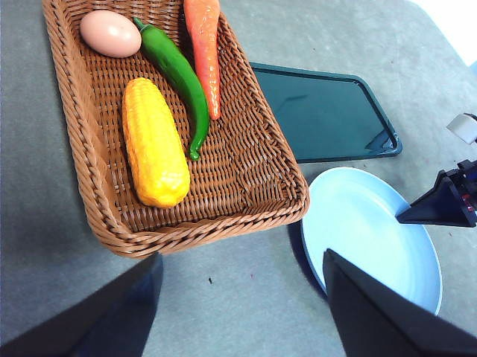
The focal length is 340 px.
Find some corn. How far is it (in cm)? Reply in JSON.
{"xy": [155, 142], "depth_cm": 28.9}
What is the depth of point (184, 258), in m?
0.314
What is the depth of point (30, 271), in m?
0.257
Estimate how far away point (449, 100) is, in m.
0.782
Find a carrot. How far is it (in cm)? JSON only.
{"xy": [205, 52], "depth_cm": 39.0}
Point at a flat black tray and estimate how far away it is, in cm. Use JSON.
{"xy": [320, 111], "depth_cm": 52.4}
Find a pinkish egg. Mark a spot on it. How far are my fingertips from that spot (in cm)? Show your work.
Where the fingertips would meet: at (247, 260), depth ≈ 12.3 cm
Pinkish egg: at (110, 33), depth ≈ 35.6 cm
Forward = object depth - fingertip depth = 35.6 - 12.3 = 23.3 cm
Right of the fingertips ≈ -14.1 cm
Down from the fingertips ≈ -18.2 cm
Distance = √(forward² + right² + down²) = √(23.3² + (-14.1)² + (-18.2)²) = 32.8 cm
